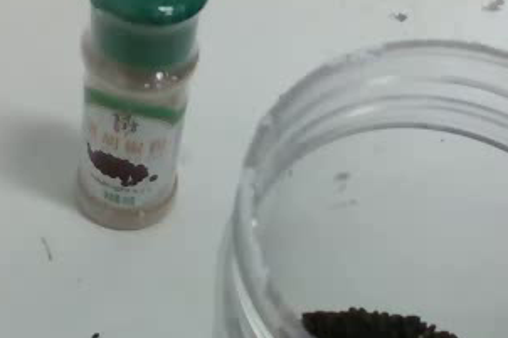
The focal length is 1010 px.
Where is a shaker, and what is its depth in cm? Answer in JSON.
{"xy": [142, 88], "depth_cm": 32.1}
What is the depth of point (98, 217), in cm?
37.7
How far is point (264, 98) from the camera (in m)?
0.43
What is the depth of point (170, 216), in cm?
38.6
